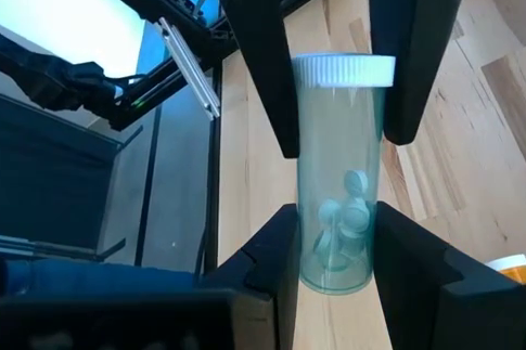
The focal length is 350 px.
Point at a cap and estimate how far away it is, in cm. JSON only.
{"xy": [329, 69], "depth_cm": 8.1}
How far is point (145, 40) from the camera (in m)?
3.063
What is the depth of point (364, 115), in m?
0.085
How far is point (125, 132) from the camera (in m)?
2.547
